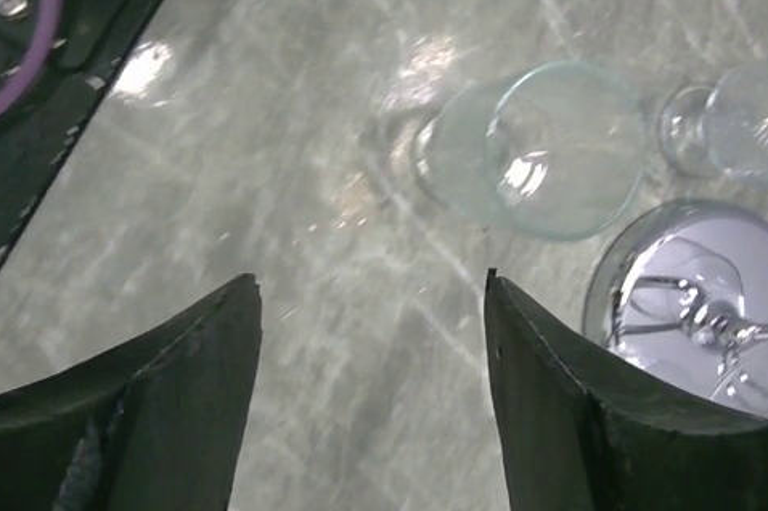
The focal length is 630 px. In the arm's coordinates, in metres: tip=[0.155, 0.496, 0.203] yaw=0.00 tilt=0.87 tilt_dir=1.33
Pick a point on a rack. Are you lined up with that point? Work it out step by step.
Rack: at (694, 296)
Where the gripper would land if lowered straight down: (291, 234)
Gap right in the picture ≈ 0.227 m
Gap up in the picture ≈ -0.039 m
Picture right, in the arm's axes = (cos(yaw), sin(yaw)) = (cos(0.00), sin(0.00)) = (1.000, 0.000)
Picture up, in the arm's axes = (-sin(yaw), cos(yaw)) = (0.000, 1.000)
Move = gap right × picture right + gap up × picture up = 0.227 × (1.000, 0.000) + (-0.039) × (0.000, 1.000) = (0.227, -0.039) m
Target = tip + move = (0.155, 0.496) + (0.227, -0.039) = (0.382, 0.457) m
Length of the move = √(0.227² + (-0.039)²) = 0.230 m
Lined up (within 0.02 m)? 0.230 ≥ 0.02, so no
